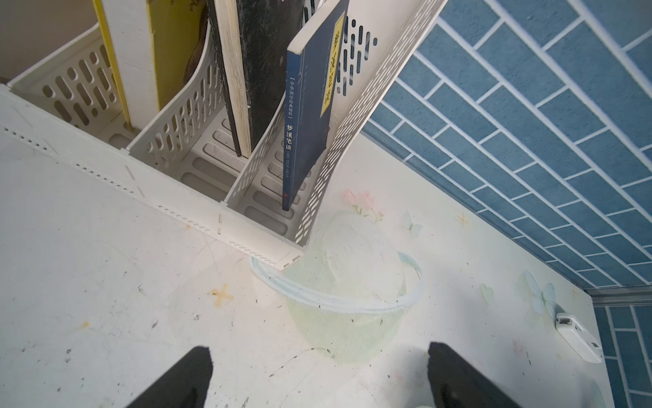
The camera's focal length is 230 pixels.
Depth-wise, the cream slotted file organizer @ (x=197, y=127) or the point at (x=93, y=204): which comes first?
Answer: the point at (x=93, y=204)
